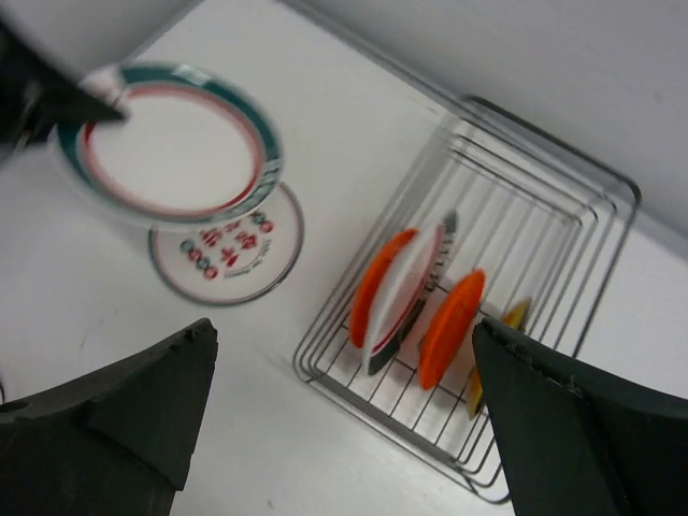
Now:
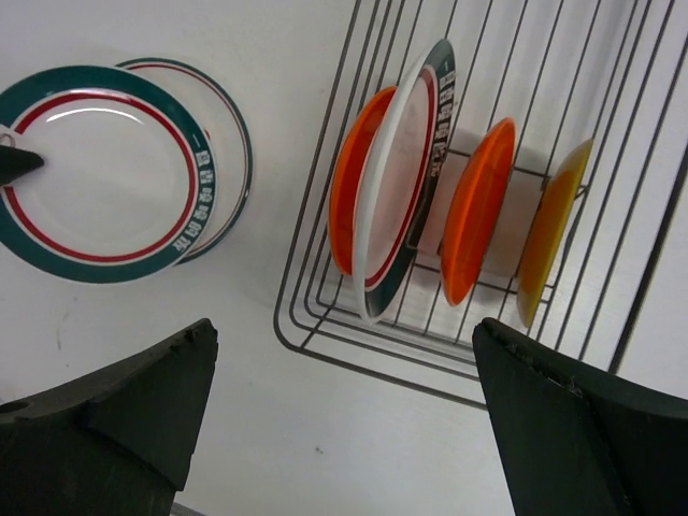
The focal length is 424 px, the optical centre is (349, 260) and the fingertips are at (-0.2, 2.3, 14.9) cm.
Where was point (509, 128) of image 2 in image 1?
[481, 277]
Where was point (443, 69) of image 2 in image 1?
[448, 228]
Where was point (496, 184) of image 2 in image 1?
[464, 316]
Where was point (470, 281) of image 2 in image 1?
[435, 379]
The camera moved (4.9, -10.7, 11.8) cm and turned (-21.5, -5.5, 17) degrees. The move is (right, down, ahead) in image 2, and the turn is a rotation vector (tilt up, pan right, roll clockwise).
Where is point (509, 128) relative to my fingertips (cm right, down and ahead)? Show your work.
Match in image 1: (481, 277)
Lens distortion: small
Corrected for the turn = (481, 277) rotated by (21.5, 5.5, -17) degrees = (513, 60)
Parallax in y = 60 - 128 = -68 px
Pixels from centre = 60 - 260 = -200 px
Depth = (focal length × move down - pixels from centre × move ahead) / parallax = (424 × (-10.7) - (-200) × 11.8) / (-68) = (-4536.8 - (-2360)) / (-68) = -2176.8 / (-68) = 32.0 cm
Right of the camera = (x - centre x) × depth / focal length = (509 - 349) × 32.0 / 424 = 12.1 cm
Down from the camera = (y - centre y) × depth / focal length = (128 - 260) × 32.0 / 424 = -10.0 cm
From the fingertips = (right, down, depth) - fingertips = (12.1, -10.0, 32.0) - (-0.2, 2.3, 14.9) = (12.3, -12.3, 17.1) cm
Between the fingers? no
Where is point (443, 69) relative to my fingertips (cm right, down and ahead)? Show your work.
Match in image 1: (448, 228)
Lens distortion: small
Corrected for the turn = (448, 228) rotated by (21.5, 5.5, -17) degrees = (465, 13)
Parallax in y = 13 - 69 = -56 px
Pixels from centre = 13 - 260 = -247 px
Depth = (focal length × move down - pixels from centre × move ahead) / parallax = (424 × (-10.7) - (-247) × 11.8) / (-56) = (-4536.8 - (-2914.6)) / (-56) = -1622.2 / (-56) = 29.0 cm
Right of the camera ≈ 6.5 cm
Down from the camera ≈ -13.3 cm
From the fingertips = (right, down, depth) - fingertips = (6.5, -13.3, 29.0) - (-0.2, 2.3, 14.9) = (6.7, -15.6, 14.1) cm
Between the fingers? no
